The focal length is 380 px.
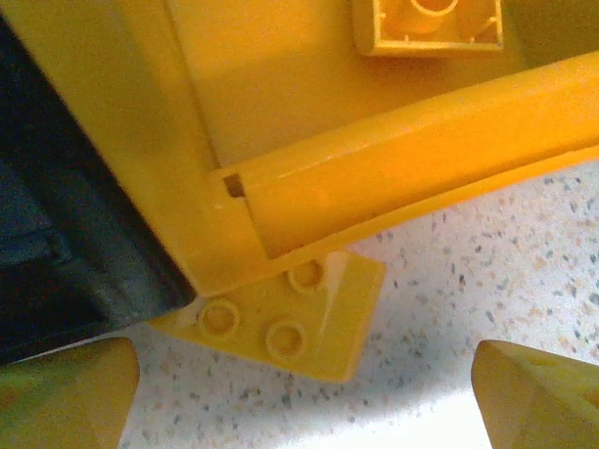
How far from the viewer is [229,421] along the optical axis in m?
0.107

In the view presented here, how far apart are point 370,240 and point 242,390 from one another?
0.057 m

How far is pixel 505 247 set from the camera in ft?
0.382

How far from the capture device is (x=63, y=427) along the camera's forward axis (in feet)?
0.222

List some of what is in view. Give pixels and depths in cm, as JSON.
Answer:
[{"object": "yellow brick", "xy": [279, 314], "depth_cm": 9.0}]

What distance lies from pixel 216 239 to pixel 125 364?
0.048 meters

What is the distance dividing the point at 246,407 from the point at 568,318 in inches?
3.99

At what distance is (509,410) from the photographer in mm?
78

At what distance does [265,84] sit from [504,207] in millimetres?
81

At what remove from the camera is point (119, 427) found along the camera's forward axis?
87 millimetres

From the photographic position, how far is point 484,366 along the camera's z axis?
0.288 feet

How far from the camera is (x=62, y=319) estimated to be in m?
0.065

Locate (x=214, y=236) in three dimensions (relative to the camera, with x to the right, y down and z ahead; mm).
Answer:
(-14, 2, 64)

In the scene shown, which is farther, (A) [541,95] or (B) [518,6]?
(B) [518,6]

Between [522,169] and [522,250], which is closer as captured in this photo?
[522,169]

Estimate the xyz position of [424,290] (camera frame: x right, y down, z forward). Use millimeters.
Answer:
(37, 20, 114)

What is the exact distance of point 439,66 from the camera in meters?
0.113
